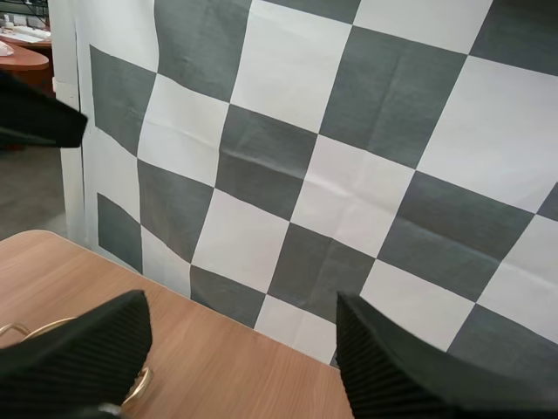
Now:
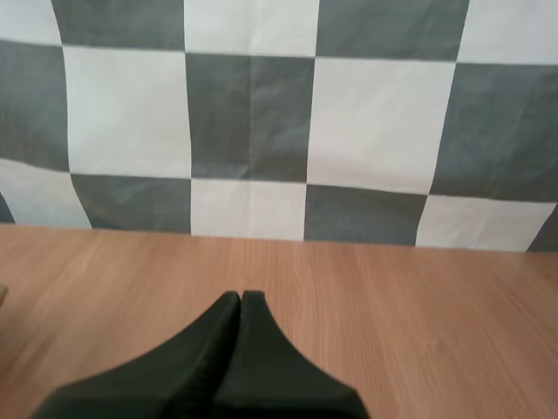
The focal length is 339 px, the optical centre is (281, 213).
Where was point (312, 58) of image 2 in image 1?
[374, 258]
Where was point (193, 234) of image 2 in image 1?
[255, 330]
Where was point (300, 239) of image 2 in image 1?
[326, 363]
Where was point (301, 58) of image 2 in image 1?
[366, 255]
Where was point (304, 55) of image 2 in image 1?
[369, 254]
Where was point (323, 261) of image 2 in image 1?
[337, 391]
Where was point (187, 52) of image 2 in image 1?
[291, 222]
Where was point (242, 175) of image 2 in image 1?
[301, 306]
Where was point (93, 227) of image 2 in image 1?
[192, 299]
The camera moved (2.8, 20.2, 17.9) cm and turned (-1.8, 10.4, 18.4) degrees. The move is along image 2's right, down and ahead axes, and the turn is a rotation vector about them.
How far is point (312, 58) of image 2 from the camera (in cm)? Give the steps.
Match in image 1: (374, 258)
Lens distortion: small
Corrected for the turn = (374, 258) rotated by (1.8, -10.4, -18.4) degrees = (318, 225)
Parallax in y = 225 - 58 = 167 px
Pixels from centre = 225 - 213 = 12 px
Depth = (focal length * move down - pixels from centre * move ahead) / parallax = (339 * 20.2 - 12 * 17.9) / 167 = (6847.8 - 214.8) / 167 = 6633 / 167 = 39.7 cm
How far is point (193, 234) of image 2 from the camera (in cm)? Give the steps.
Match in image 1: (255, 330)
Lens distortion: small
Corrected for the turn = (255, 330) rotated by (1.8, -10.4, -18.4) degrees = (231, 333)
Parallax in y = 333 - 234 = 99 px
Pixels from centre = 333 - 213 = 120 px
Depth = (focal length * move down - pixels from centre * move ahead) / parallax = (339 * 20.2 - 120 * 17.9) / 99 = (6847.8 - 2148) / 99 = 4699.8 / 99 = 47.5 cm
